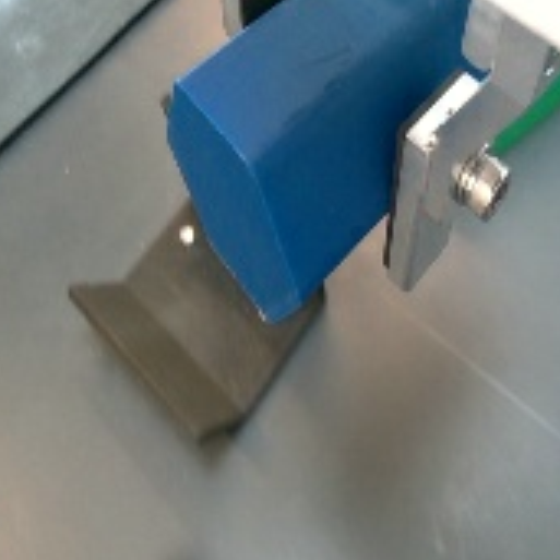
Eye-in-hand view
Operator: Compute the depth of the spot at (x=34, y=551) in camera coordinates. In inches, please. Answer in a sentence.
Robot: From where the picture was taken, the spot at (x=34, y=551) is about 11.8 in away.
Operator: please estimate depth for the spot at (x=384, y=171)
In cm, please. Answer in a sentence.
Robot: From where the picture was taken, the spot at (x=384, y=171) is about 12.0 cm away.
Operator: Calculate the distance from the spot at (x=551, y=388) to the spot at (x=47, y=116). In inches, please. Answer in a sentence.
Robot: A string stretched from the spot at (x=551, y=388) to the spot at (x=47, y=116) would measure 16.6 in.
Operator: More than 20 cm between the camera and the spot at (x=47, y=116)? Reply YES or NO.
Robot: YES
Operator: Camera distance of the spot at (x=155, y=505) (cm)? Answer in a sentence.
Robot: Seen from the camera, the spot at (x=155, y=505) lies at a depth of 29.6 cm.
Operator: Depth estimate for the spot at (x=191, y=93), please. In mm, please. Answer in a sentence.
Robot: In camera coordinates, the spot at (x=191, y=93) has a depth of 108 mm.
